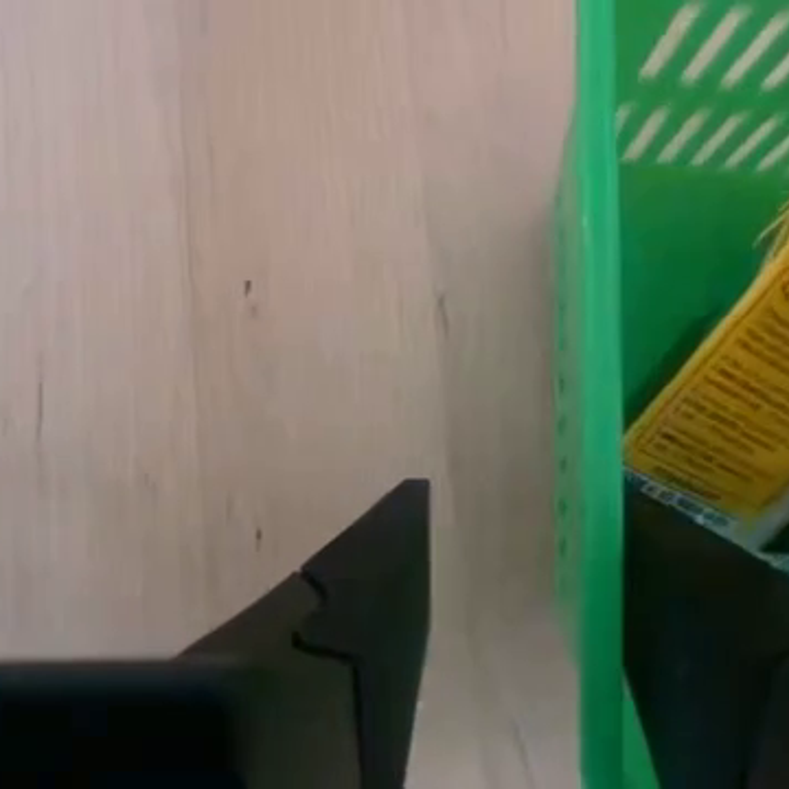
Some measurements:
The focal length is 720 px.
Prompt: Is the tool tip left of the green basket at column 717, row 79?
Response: Yes.

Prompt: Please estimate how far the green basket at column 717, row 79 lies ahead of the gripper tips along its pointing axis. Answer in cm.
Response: Approx. 4.0cm.

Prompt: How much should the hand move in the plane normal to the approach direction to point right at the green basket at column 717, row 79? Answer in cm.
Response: 3.6cm to the right; 6.3cm up.

